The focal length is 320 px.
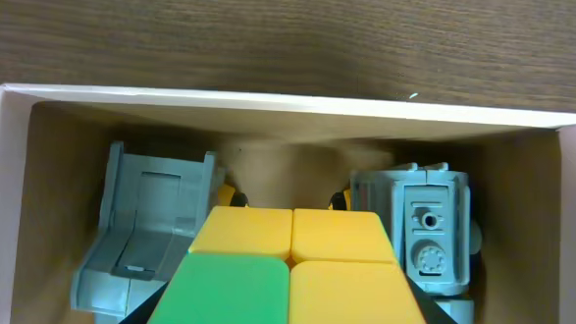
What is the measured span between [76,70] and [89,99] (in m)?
0.132

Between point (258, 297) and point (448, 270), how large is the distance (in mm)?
91

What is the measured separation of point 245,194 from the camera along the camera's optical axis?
19.3 centimetres

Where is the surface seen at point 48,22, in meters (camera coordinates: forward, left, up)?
(0.211, 0.163, 0.095)

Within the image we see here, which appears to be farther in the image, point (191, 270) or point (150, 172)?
point (150, 172)

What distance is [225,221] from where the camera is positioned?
0.303 feet

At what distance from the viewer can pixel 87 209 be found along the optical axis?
0.148 metres

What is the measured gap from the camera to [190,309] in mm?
62

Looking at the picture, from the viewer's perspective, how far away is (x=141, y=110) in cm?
11.7

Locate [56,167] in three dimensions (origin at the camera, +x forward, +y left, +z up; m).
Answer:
(0.126, 0.094, -0.002)

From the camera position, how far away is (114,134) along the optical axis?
162 millimetres

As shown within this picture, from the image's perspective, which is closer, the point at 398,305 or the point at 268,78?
the point at 398,305

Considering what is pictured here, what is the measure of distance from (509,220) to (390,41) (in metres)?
0.131

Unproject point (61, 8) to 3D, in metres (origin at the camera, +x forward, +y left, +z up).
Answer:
(0.211, 0.155, 0.105)

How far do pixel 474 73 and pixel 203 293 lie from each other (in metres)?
0.211

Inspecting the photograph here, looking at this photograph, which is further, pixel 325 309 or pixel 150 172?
pixel 150 172

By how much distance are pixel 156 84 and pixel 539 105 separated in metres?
0.244

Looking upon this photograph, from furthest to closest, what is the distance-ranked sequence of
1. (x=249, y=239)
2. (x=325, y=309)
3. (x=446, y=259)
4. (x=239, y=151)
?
(x=239, y=151), (x=446, y=259), (x=249, y=239), (x=325, y=309)

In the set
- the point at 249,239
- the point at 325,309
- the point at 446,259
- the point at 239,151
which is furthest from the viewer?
the point at 239,151

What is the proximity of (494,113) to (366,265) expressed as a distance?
6.4cm

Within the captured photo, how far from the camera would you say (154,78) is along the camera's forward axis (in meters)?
0.206

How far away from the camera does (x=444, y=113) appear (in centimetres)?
9.8

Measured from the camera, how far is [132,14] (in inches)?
8.28
